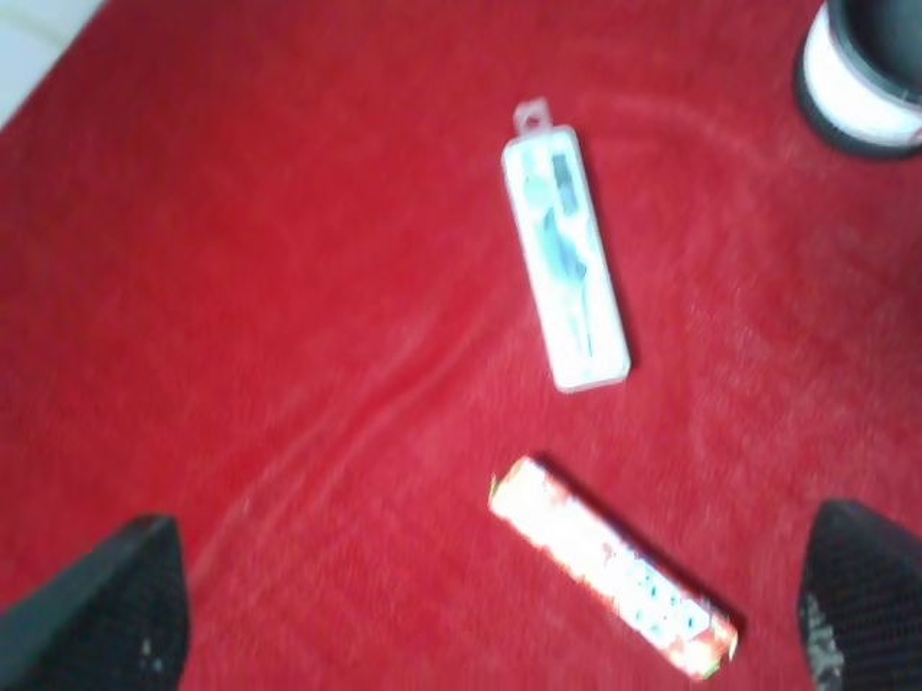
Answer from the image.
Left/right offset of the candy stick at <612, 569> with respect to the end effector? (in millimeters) Right 66 mm.
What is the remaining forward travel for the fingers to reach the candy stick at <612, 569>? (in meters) 0.237 m.
